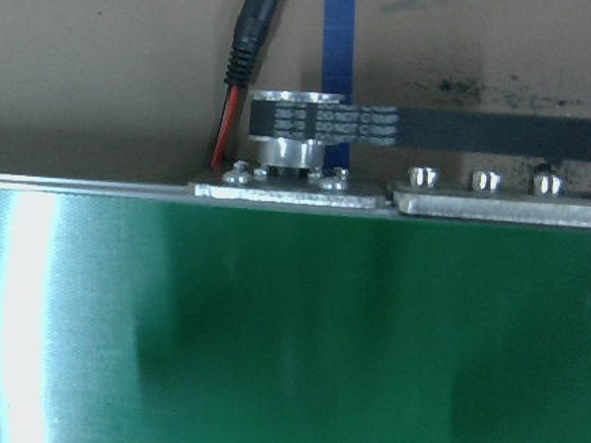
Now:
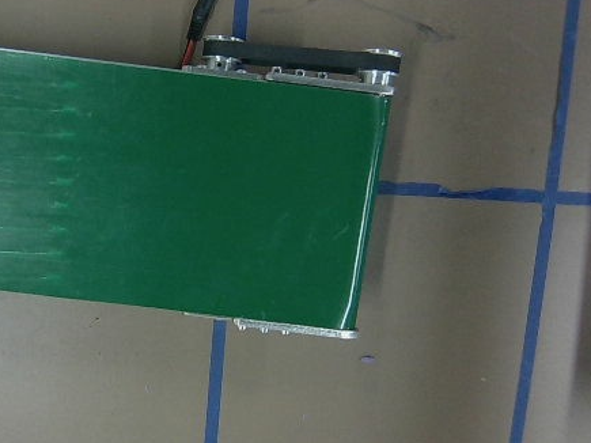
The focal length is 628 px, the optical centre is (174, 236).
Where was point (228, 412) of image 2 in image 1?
out of view
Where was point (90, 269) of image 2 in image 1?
out of view
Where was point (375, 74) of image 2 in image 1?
out of view
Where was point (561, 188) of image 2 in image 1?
out of view
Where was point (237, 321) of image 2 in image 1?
out of view
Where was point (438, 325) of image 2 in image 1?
out of view
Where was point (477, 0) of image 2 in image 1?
out of view
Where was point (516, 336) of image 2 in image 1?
out of view
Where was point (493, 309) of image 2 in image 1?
out of view
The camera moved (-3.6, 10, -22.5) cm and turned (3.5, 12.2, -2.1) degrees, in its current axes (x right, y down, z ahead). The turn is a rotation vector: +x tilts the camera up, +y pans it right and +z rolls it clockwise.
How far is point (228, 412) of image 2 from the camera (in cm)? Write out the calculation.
Match in image 1: out of view, so can't triangulate
Depth by eye ≈ 48.5 cm
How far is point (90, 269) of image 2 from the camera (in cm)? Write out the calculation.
Match in image 1: out of view, so can't triangulate
Depth by eye ≈ 40.4 cm
